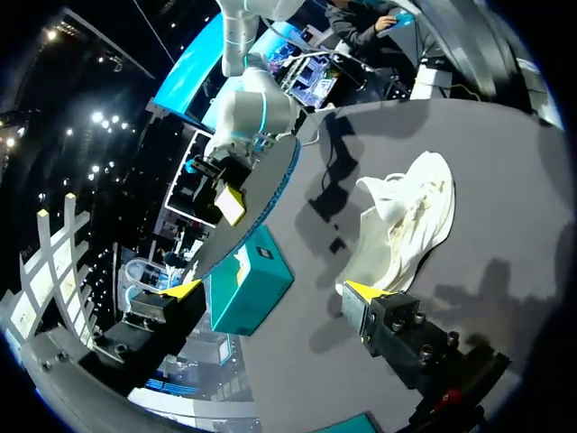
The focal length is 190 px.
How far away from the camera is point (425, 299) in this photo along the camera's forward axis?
0.704ft

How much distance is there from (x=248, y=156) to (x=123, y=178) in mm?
6244

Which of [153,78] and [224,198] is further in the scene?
[153,78]

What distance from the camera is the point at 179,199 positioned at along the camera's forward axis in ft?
16.964

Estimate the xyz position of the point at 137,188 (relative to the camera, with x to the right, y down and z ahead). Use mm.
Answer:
(-4420, -851, 4544)

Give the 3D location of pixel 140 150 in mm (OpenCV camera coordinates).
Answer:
(-4167, -1926, 4195)

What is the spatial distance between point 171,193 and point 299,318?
5.765 meters

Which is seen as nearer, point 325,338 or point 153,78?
point 325,338

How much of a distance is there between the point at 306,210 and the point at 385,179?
29.3cm

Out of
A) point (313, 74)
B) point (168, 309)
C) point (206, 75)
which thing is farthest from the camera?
point (313, 74)

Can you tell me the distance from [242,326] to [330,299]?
328 millimetres

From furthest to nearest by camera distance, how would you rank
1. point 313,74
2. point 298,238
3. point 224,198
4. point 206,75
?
point 313,74 → point 206,75 → point 298,238 → point 224,198

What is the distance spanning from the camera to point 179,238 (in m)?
5.437

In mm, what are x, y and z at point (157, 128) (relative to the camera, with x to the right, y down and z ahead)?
(-3591, -2507, 4186)

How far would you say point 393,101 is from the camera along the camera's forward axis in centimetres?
42.0

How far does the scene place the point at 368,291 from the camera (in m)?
0.086

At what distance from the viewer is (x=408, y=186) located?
22.7cm

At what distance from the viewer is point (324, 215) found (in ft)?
1.740

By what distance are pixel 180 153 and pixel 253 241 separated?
535.8cm

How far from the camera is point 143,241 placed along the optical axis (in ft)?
16.567

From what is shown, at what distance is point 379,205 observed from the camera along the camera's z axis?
0.198 m

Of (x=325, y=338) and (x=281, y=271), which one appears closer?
(x=325, y=338)

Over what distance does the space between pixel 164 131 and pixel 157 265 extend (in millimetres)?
4283
